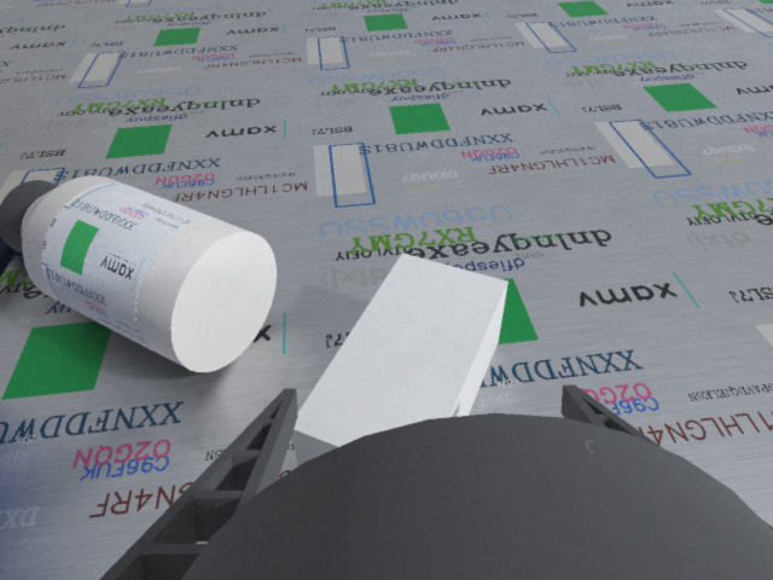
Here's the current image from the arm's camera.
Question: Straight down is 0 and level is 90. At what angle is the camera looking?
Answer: 46 degrees.

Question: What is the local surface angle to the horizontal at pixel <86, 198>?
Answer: 4 degrees.

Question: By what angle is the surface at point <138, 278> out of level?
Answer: 43 degrees.

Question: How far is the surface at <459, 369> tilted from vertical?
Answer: 90 degrees.

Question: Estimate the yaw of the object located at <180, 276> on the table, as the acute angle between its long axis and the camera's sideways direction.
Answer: 30 degrees.

